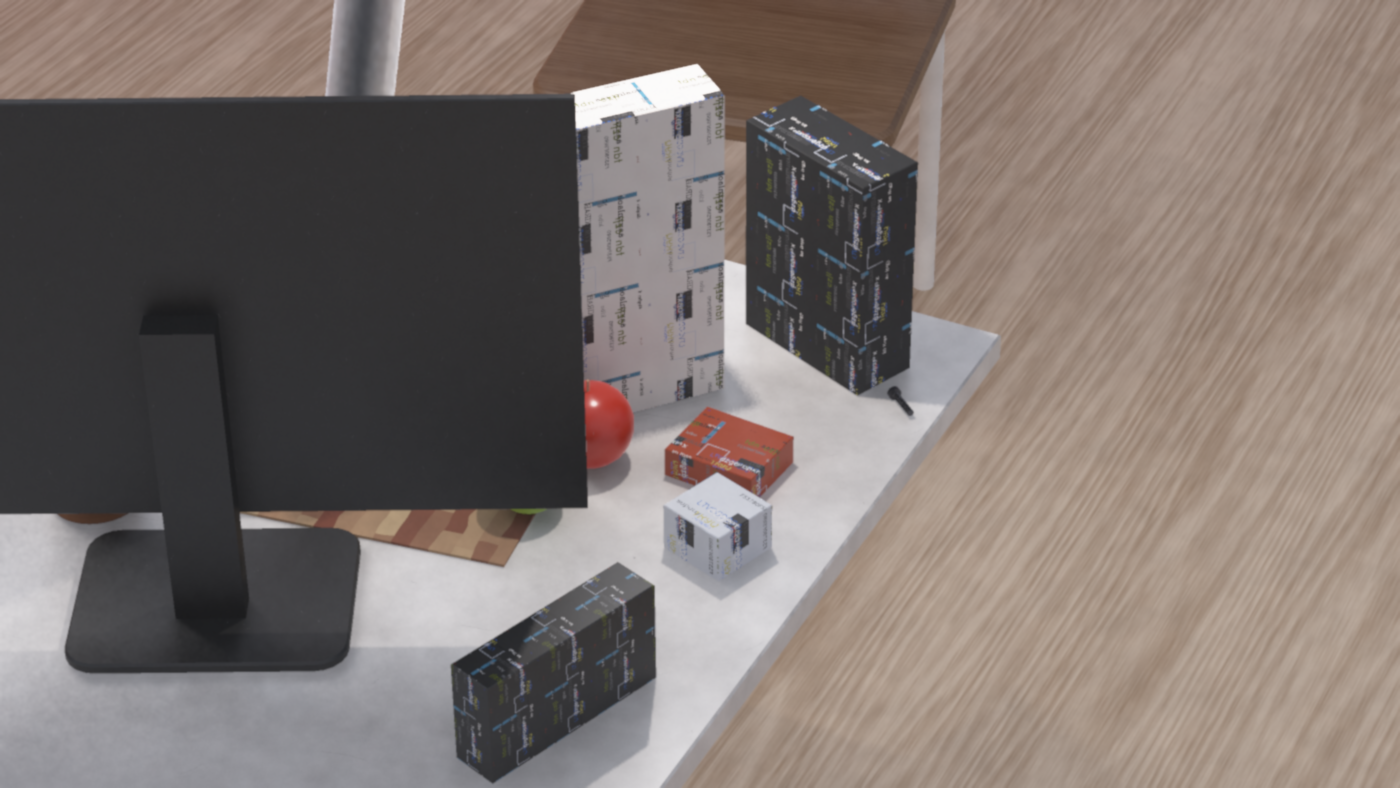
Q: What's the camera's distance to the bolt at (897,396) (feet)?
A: Around 9.0 ft.
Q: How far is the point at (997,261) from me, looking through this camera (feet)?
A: Around 14.2 ft.
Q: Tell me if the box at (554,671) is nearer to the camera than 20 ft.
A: Yes.
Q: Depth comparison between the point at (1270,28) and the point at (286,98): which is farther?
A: The point at (1270,28).
